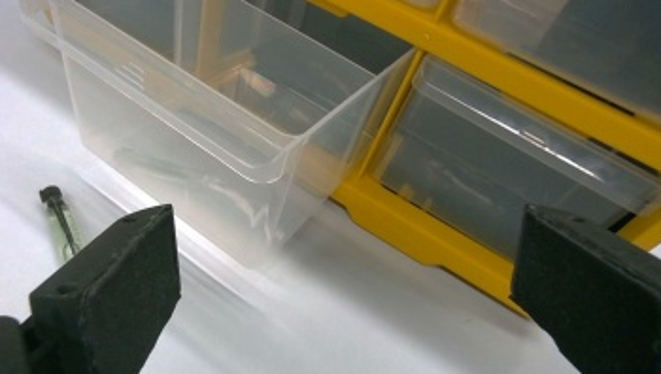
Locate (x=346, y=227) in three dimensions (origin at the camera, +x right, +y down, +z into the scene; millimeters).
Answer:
(9, 24, 245)

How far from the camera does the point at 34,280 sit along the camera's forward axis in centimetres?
16.8

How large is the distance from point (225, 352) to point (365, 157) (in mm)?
129

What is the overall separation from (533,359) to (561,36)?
0.160 metres

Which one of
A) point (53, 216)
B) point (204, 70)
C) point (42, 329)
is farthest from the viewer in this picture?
point (204, 70)

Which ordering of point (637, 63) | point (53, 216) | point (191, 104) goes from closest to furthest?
point (191, 104) < point (637, 63) < point (53, 216)

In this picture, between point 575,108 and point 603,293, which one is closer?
point 603,293

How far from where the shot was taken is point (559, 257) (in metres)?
0.085

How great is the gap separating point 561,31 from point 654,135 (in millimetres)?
54

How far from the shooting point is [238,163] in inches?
4.97

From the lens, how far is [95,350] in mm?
61

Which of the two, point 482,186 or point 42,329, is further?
point 482,186

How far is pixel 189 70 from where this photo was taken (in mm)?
229

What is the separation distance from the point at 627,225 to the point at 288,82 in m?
0.170

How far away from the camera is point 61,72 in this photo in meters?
0.267

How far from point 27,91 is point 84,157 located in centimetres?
6.9

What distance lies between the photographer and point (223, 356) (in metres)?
0.171

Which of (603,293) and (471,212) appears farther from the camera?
(471,212)

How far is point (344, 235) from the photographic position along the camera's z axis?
0.790 feet

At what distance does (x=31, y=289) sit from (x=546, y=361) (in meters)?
0.252

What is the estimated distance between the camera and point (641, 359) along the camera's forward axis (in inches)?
2.64

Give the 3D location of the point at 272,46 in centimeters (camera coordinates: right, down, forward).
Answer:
(-2.8, -6.7, 19.6)

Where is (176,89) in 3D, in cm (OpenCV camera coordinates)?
(-4.9, -3.1, 12.9)
